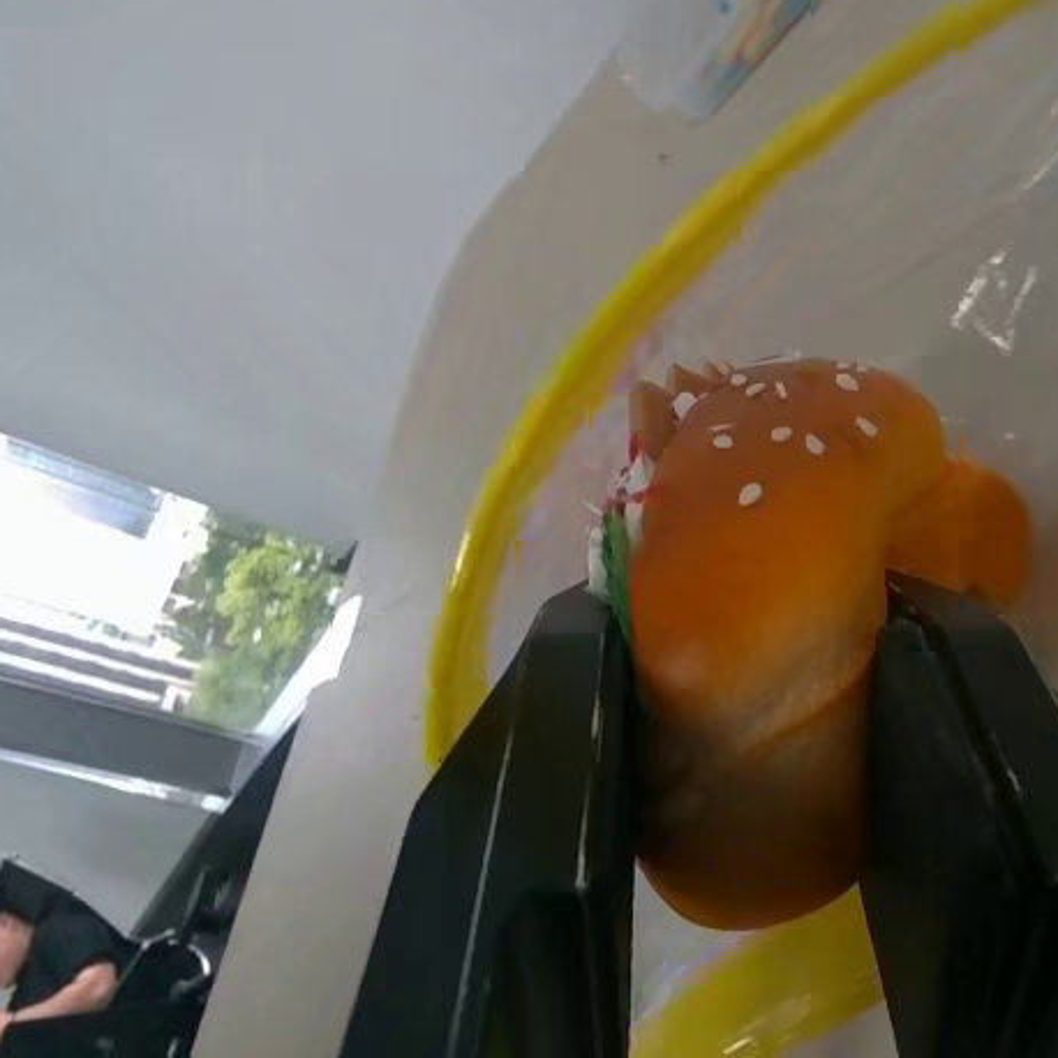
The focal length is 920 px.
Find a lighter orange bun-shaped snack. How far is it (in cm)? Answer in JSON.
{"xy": [784, 481], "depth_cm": 7.7}
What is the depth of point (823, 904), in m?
0.08
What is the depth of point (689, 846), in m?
0.07
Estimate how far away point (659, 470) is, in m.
0.08
